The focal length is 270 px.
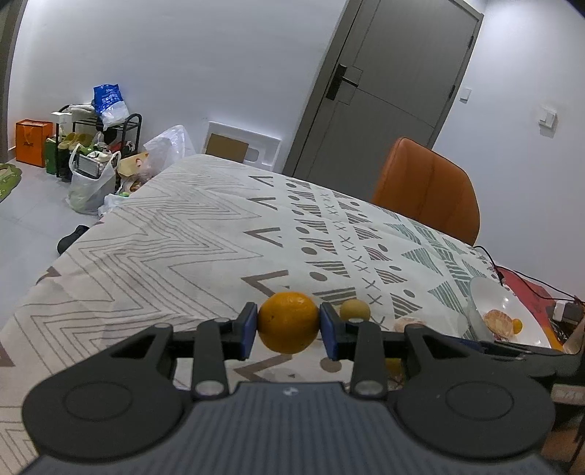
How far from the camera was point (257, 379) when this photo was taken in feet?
0.54

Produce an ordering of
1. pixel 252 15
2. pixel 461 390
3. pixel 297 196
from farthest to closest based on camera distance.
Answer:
pixel 252 15 > pixel 297 196 > pixel 461 390

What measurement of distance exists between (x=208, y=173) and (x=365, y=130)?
56.36 inches

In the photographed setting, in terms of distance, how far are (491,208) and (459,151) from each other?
47.4 cm

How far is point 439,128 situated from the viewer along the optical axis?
1.52 metres

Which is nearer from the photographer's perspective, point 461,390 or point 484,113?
point 461,390

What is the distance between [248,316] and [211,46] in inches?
66.69

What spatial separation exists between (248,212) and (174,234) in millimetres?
109

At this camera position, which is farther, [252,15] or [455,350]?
[252,15]

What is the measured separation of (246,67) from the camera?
132.7cm

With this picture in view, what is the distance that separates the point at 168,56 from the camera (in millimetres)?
1236

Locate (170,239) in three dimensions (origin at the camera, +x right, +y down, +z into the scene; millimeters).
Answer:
(-114, -5, 243)

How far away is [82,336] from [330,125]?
5.430ft

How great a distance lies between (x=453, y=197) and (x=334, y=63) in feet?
3.54

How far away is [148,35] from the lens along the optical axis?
44.54 inches

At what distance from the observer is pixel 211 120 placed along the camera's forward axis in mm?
1491

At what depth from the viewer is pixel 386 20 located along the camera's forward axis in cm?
115.0

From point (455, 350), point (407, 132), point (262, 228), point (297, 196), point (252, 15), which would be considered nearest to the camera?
point (455, 350)

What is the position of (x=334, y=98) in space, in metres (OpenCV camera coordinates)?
(0.265, -0.869, 1.447)

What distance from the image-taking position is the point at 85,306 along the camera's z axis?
150mm

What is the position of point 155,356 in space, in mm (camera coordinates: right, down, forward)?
(-41, 34, 70)

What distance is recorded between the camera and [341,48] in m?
1.27

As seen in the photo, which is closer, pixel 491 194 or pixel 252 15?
pixel 491 194
